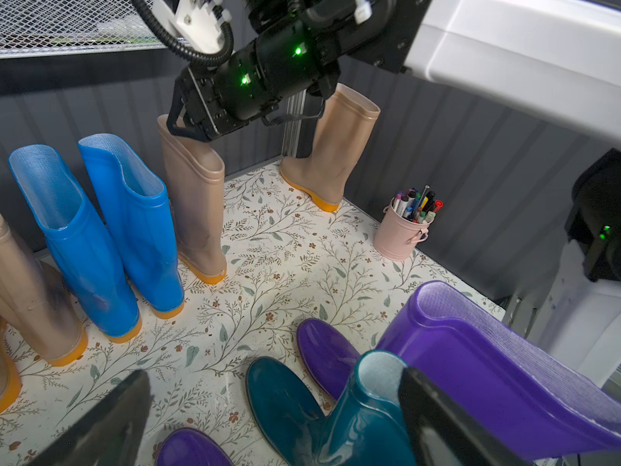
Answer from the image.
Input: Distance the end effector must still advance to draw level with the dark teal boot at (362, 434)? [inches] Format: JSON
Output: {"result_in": 1.7}
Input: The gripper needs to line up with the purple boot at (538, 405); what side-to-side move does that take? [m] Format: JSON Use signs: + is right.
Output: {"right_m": 0.200}
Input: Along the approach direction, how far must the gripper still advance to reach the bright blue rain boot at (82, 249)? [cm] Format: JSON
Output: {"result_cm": 17.5}
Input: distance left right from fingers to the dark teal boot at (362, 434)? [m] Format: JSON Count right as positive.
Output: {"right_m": 0.065}
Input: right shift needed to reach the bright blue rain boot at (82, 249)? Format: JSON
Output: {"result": false}
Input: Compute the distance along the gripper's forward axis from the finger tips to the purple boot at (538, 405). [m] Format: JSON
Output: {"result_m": 0.058}
